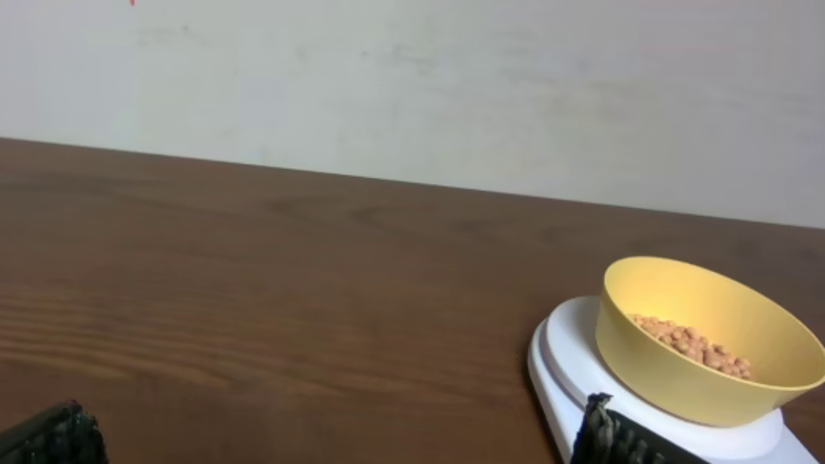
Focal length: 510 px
Vertically, in the tool's frame, how far is it from the tool tip's line to the scale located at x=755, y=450, in cm? Digits only. Count up as positive.
=> -14.7
For alignment with the bowl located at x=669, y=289, what lateral step should the arm take, in cm? Digits only. Positive means right.
=> +22.4
To center the gripper on the scale, go left or right?
=> right
What's the remaining forward stroke to the bowl, in cm? Digits only.
=> 22.8
How far does the TCP still need to travel forward to reach the level of the scale, in cm? Digits only.
=> 13.4
